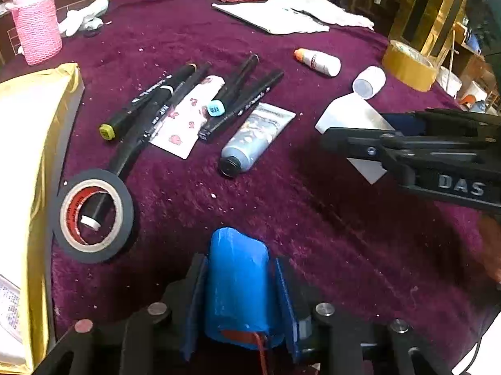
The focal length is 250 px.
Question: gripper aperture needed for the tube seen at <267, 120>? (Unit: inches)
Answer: 1.0 inches.

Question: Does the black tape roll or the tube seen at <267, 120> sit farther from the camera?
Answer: The tube.

